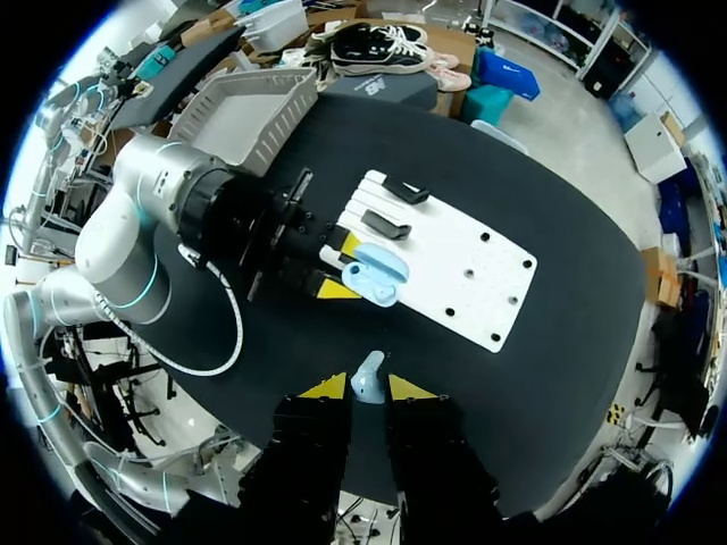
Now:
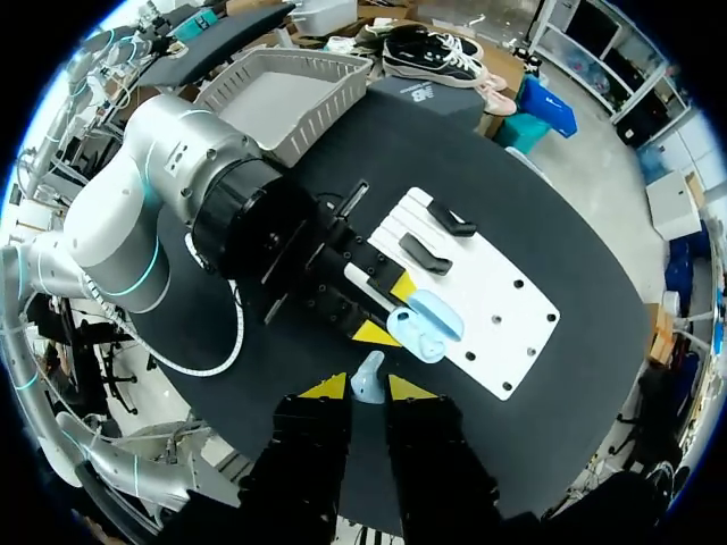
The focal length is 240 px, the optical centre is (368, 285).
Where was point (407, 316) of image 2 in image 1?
[358, 269]
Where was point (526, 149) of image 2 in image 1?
[494, 119]
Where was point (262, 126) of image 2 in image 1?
[229, 146]
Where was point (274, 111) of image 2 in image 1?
[240, 131]
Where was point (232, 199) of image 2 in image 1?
[202, 198]
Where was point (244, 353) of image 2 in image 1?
[246, 349]
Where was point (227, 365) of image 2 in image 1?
[232, 362]
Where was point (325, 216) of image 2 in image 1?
[279, 203]
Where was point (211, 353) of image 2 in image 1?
[216, 354]
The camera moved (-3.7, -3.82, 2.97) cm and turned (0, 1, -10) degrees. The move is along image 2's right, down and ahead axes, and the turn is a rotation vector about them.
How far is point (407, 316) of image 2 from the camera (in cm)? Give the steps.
In image 1: (358, 269)
Lens distortion: small
With the camera's turn undone = (358, 269) rotated by (0, -1, 10) degrees = (357, 267)
Parallax in x = 357 - 407 = -50 px
Pixels from centre = 357 - 368 = -11 px
Depth = (focal length * move right - pixels from centre * move ahead) / parallax = (240 * (-3.7) - (-11) * 2.97) / (-50) = (-888 - (-32.67)) / (-50) = -855.33 / (-50) = 17.1 cm
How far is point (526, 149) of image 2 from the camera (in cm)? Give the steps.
In image 1: (494, 119)
Lens distortion: too large to triangulate
Depth by eye ~ 92.6 cm
